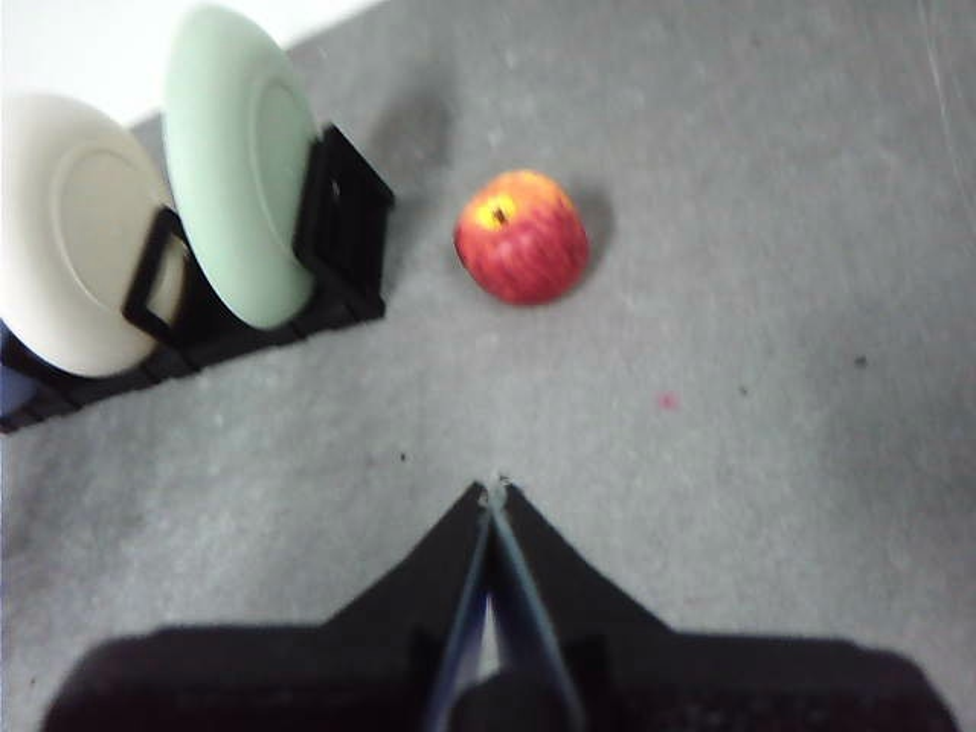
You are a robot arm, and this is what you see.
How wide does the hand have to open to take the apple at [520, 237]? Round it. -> The estimated width of the apple at [520, 237] is 7cm.
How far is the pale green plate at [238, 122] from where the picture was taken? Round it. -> In camera coordinates, the pale green plate at [238, 122] has a depth of 37cm.
